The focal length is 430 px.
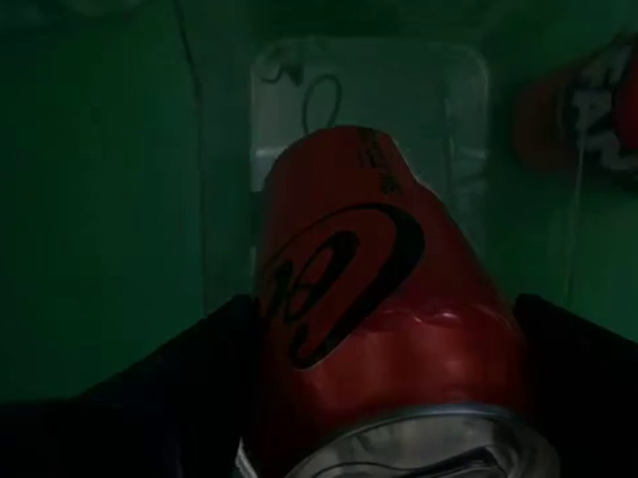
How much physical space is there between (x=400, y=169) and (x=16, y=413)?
0.358ft

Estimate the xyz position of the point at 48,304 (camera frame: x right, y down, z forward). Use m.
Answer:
(-0.174, 0.042, 0.285)

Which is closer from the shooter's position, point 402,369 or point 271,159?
point 402,369

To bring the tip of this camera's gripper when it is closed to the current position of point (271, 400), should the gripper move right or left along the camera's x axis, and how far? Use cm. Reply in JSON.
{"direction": "left", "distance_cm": 2.4}

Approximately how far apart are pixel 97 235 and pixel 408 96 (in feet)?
0.70

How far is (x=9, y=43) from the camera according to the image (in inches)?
10.35

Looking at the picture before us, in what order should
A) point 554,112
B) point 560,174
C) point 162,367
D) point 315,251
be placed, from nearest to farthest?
point 162,367 < point 315,251 < point 554,112 < point 560,174

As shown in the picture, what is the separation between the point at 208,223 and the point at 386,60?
0.495ft

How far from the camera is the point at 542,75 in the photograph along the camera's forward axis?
0.27 m

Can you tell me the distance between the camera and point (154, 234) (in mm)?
280

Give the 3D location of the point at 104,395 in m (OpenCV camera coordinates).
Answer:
(-0.030, 0.022, 0.062)

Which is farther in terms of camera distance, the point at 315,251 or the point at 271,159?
the point at 271,159

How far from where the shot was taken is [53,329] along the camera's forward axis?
0.944ft

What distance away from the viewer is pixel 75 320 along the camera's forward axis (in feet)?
0.94

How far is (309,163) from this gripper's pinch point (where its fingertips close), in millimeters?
52

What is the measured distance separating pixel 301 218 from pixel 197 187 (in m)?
0.18

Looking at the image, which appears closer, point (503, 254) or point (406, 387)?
point (406, 387)

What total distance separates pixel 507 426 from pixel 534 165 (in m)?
0.23

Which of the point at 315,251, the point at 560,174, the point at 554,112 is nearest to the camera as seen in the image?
the point at 315,251

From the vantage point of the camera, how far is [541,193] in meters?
0.28

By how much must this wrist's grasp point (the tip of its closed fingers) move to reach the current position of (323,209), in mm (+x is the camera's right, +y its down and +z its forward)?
(-14, -27, 1)

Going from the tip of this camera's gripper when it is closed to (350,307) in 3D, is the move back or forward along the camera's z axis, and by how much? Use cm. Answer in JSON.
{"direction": "back", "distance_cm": 2.7}

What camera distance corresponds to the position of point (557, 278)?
0.29 metres

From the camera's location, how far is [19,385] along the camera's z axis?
292 mm

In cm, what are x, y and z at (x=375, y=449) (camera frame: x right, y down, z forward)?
(1.0, 3.6, 7.3)

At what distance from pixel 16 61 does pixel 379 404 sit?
30.2 centimetres

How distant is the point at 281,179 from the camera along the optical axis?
139mm
